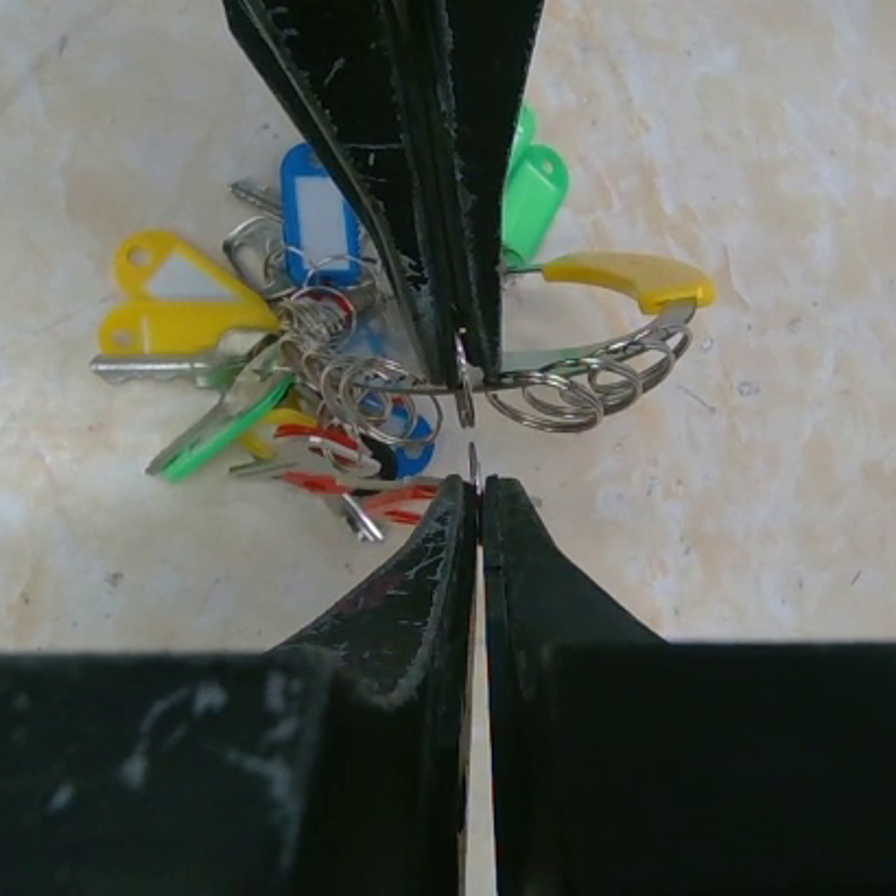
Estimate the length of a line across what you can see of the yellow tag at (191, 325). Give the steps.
Actual size ≈ 4.8 cm
Endpoints: (98, 328), (277, 323)
Apparent size = √((277 - 98)² + (328 - 323)²) = 179 px
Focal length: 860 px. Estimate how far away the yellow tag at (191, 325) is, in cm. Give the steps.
Depth = focal length × actual size / apparent size = 860 × 4.8 / 179 = 23.1 cm
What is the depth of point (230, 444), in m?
0.247
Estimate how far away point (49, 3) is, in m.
0.241
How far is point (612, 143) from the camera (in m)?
0.321
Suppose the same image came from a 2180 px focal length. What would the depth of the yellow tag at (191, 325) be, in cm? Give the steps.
Depth = focal length × actual size / apparent size = 2180 × 4.8 / 179 = 58.5 cm
